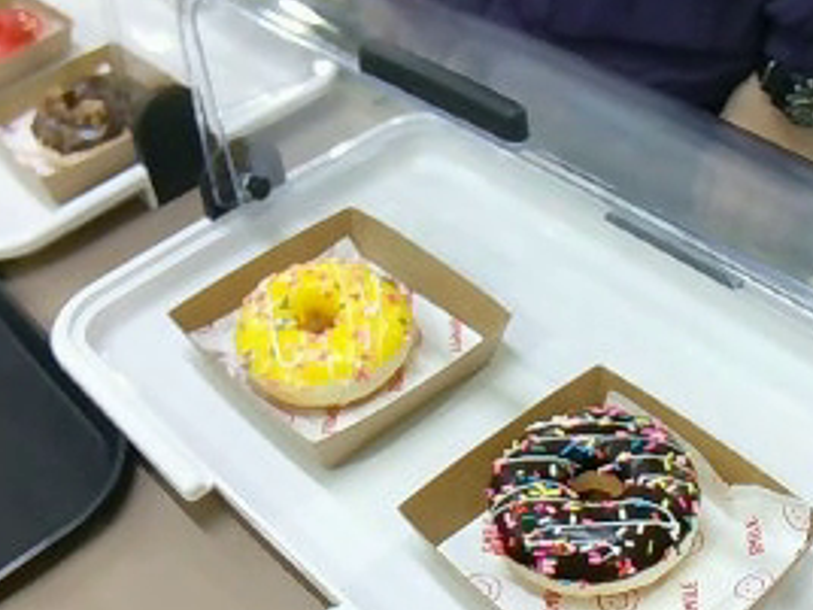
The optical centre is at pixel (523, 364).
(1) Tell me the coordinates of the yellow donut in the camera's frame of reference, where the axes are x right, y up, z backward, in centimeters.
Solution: (-10.3, 1.6, -56.0)
